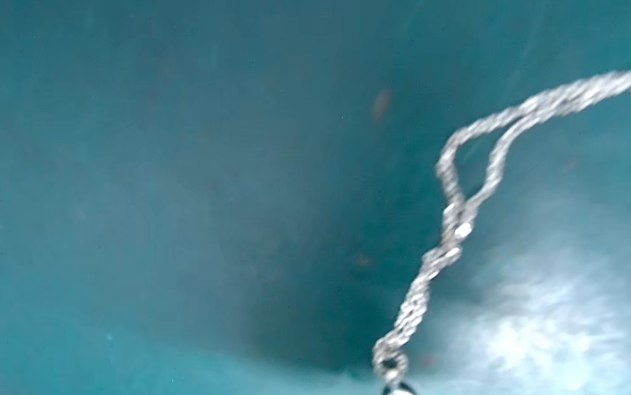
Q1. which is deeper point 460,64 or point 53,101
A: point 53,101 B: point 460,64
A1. A: point 53,101

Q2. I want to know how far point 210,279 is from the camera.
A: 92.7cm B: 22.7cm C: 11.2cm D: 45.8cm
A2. C: 11.2cm

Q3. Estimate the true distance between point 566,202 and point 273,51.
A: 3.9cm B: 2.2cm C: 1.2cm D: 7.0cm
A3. D: 7.0cm

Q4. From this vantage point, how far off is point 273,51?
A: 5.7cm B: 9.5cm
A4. B: 9.5cm

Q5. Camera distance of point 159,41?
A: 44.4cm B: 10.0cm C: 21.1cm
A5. B: 10.0cm

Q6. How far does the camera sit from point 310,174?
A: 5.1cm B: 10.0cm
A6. B: 10.0cm

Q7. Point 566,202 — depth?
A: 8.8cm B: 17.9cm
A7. A: 8.8cm

